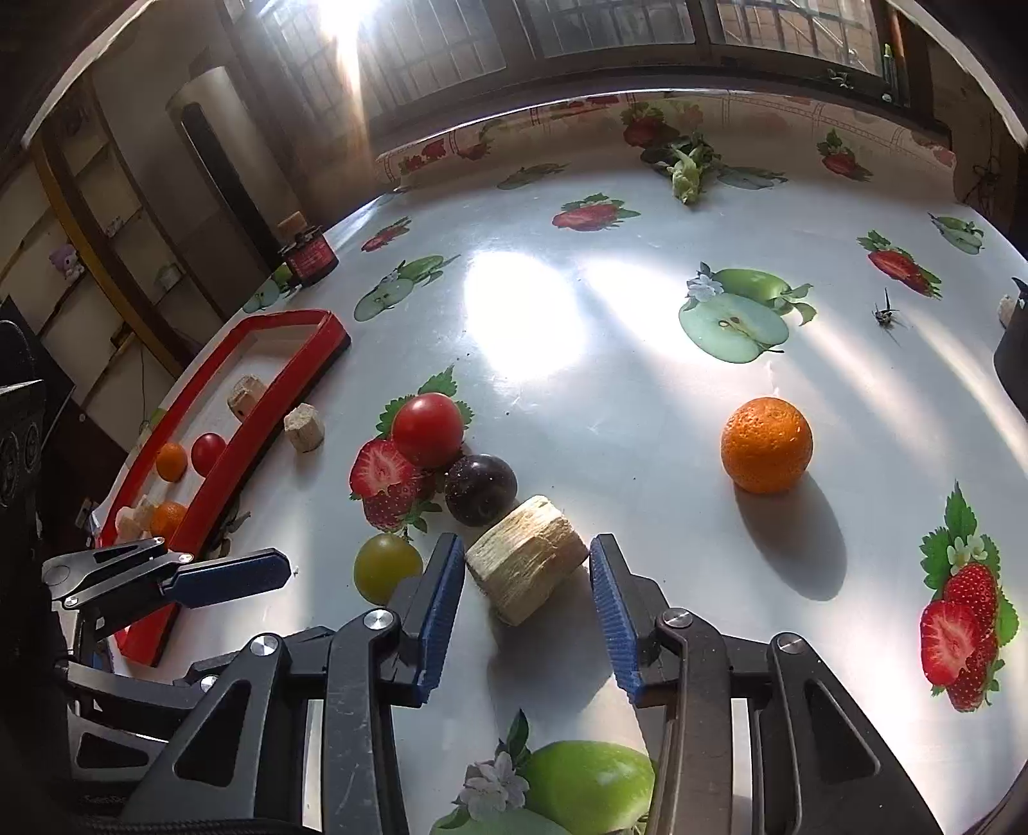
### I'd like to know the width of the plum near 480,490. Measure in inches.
1.1 in.

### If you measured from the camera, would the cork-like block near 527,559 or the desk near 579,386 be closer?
The cork-like block.

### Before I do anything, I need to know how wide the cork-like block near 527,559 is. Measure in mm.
34 mm.

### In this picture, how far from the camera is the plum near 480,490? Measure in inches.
5.5 in.

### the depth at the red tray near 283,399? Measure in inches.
9.0 in.

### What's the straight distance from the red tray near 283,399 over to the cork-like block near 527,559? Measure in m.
0.208 m.

